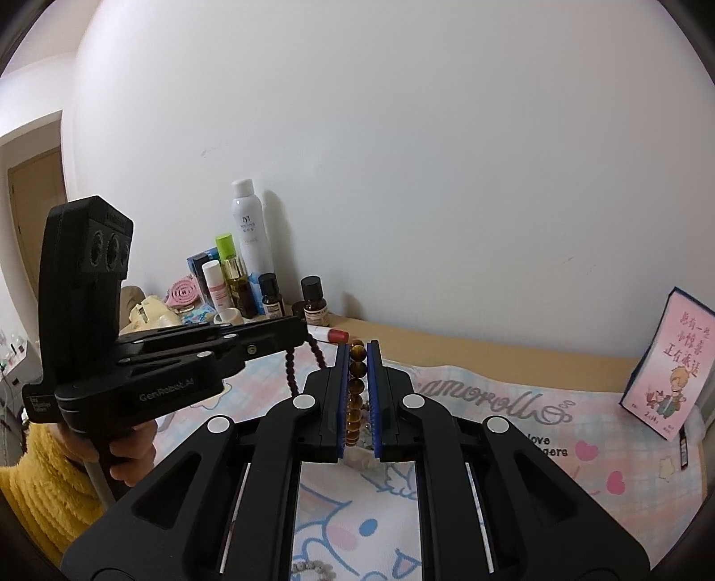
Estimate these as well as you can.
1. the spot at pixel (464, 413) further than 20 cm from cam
yes
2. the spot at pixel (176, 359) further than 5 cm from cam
yes
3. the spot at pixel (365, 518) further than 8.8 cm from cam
yes
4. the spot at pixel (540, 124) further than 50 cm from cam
no
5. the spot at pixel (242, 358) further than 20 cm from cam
no
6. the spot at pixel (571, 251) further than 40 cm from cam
no
